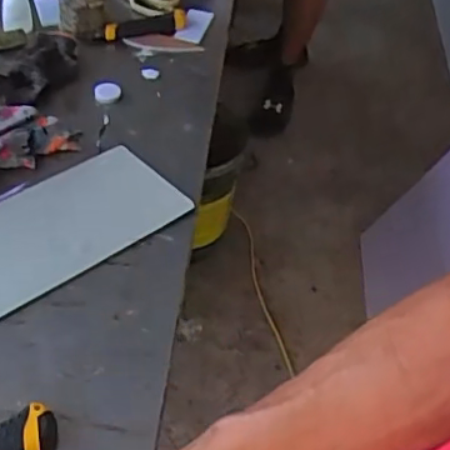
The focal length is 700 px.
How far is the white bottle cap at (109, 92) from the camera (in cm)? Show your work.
Edges: (93, 92), (122, 92)
Physical span: about 3.9 cm
Apparent span = 122 - 93 = 29 px
Depth = focal length * physical span / apparent span = 700 * 3.9 / 29 = 94.1 cm
